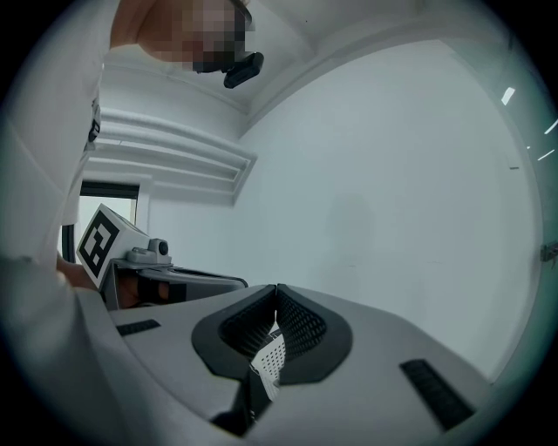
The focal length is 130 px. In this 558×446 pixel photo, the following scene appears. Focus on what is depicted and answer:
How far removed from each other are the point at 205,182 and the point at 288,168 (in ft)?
3.133

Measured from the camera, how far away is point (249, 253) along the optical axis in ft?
4.232

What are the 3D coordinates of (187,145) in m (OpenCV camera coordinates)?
(-0.828, -0.684, 0.931)

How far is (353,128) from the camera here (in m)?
0.662

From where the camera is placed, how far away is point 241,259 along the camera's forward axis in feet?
4.575

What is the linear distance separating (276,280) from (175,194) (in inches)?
49.65

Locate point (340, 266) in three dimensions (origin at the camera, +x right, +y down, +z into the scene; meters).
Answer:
(0.349, 0.262, 0.719)

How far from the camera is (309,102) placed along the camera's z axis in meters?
0.871

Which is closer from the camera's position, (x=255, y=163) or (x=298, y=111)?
(x=298, y=111)

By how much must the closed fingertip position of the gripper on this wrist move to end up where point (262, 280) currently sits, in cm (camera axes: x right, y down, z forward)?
(-16.1, 48.4, 104.3)

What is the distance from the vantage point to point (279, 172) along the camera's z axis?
1.069m

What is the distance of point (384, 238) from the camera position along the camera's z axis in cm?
57.2

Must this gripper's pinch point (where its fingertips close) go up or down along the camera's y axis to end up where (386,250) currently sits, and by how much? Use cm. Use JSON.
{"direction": "down", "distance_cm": 9.2}

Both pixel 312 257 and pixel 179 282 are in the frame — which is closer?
pixel 179 282

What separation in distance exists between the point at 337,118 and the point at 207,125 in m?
1.522

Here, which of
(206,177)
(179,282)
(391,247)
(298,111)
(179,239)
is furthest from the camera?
(206,177)

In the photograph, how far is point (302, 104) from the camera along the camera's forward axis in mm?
913

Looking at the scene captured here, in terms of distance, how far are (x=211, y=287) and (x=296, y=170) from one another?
973mm

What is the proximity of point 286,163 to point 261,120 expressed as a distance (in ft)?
2.537

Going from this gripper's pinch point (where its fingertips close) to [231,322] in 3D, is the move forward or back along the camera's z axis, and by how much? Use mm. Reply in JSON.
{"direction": "back", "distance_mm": 53}

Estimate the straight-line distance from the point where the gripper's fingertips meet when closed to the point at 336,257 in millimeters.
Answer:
736

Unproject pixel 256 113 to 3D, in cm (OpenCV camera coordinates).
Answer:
(-35.3, -156.8, 158.1)

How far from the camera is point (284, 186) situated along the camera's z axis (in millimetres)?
1024

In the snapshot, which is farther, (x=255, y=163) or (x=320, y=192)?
(x=255, y=163)

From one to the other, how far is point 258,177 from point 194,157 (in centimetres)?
71.2

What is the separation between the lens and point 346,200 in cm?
71.3

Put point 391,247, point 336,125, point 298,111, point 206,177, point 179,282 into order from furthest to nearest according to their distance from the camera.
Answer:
point 206,177, point 298,111, point 336,125, point 391,247, point 179,282
